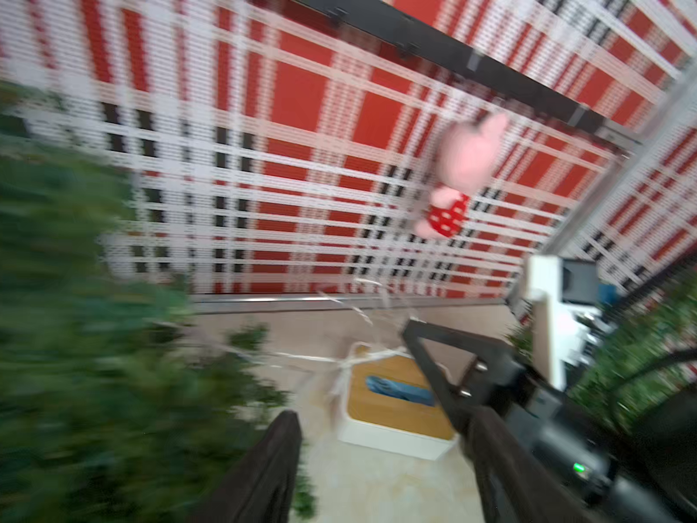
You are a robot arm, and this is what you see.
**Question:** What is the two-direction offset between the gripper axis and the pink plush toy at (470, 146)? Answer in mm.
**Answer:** Right: 120mm / up: 35mm

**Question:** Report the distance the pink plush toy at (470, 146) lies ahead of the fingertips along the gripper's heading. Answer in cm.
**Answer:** Around 36.3cm

